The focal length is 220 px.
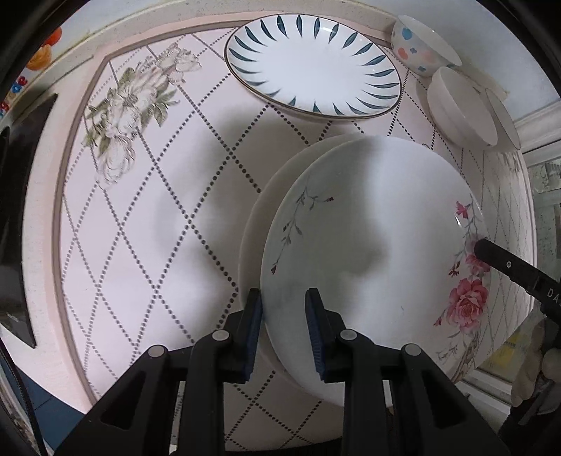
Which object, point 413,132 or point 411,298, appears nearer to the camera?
point 411,298

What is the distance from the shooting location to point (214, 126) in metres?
0.16

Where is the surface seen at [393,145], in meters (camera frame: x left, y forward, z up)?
(-0.084, 0.136, 0.069)

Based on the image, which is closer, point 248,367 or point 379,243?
point 248,367

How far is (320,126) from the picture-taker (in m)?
0.17

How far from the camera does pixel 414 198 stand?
0.16 metres

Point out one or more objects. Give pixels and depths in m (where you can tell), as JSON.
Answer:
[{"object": "pink tablecloth", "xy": [140, 210], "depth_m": 0.148}, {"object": "dark cooktop", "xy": [17, 210]}]

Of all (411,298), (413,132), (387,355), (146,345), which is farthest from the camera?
(413,132)

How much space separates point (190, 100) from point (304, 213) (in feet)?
0.51

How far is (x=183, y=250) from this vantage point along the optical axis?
0.15 meters

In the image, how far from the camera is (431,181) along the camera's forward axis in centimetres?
15.0

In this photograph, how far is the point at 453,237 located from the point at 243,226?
193 mm

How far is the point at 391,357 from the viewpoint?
0.209 ft

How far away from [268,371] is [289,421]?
6.6 centimetres

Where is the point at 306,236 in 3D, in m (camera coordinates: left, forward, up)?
(-0.016, 0.140, 0.001)

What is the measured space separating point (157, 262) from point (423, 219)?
0.759ft

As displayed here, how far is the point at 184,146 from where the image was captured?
0.16m

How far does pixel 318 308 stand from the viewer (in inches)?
3.75
